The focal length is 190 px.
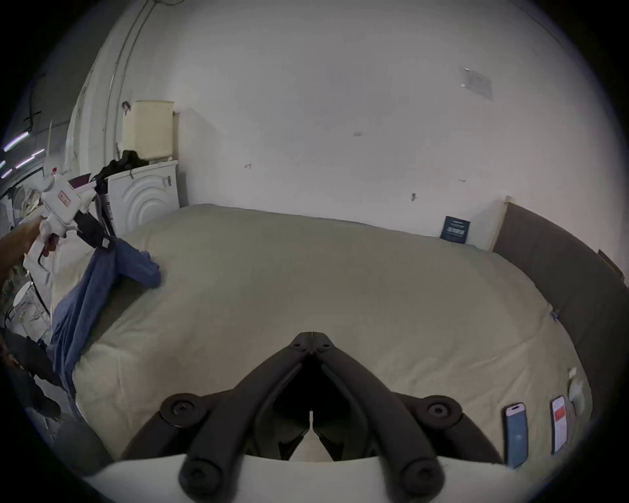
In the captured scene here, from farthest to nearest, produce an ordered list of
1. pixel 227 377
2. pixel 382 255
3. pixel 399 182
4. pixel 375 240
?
pixel 399 182, pixel 375 240, pixel 382 255, pixel 227 377

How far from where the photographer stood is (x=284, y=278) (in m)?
0.481

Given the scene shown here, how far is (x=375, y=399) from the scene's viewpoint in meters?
0.049

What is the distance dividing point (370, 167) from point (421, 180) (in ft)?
0.941

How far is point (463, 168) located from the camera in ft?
2.399

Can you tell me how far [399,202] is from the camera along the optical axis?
0.920 metres

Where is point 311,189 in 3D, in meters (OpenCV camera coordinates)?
(-0.021, -0.354, 1.011)

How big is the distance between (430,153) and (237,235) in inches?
40.31

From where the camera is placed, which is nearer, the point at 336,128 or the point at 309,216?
the point at 336,128

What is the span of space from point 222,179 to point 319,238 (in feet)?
2.860

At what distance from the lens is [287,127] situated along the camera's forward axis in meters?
0.885

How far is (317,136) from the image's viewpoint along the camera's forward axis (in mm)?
874

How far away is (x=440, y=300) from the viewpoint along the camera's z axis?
41.9cm

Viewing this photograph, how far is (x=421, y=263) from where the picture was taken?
609 mm

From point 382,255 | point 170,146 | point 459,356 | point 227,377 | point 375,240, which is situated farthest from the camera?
point 170,146

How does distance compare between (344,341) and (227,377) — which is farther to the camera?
(344,341)

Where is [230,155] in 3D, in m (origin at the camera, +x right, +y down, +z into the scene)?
(-0.553, -0.634, 1.032)

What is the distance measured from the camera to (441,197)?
842 mm

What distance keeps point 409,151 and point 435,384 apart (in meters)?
0.978

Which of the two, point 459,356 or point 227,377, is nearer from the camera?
point 227,377

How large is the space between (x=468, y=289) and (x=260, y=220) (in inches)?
36.58

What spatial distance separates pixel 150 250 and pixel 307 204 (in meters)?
0.832

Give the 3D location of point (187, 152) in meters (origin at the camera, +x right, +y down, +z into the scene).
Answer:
(-0.986, -0.773, 1.092)
